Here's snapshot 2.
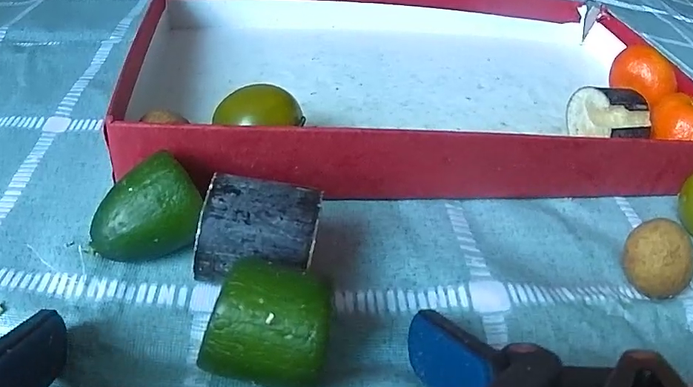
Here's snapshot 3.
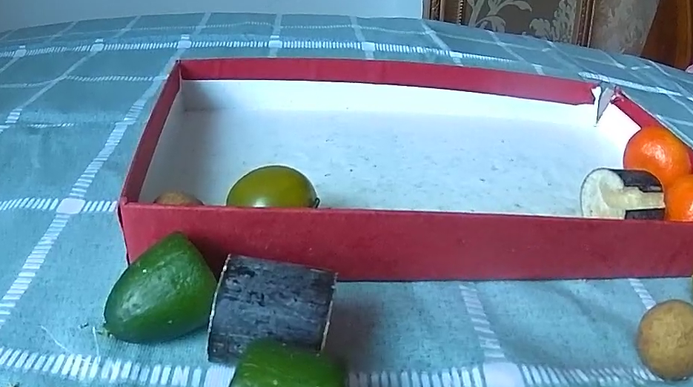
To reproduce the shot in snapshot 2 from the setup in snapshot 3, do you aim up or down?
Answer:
Down.
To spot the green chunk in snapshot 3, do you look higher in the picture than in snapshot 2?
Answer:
No.
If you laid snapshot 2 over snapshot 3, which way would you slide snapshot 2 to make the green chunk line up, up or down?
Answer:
Down.
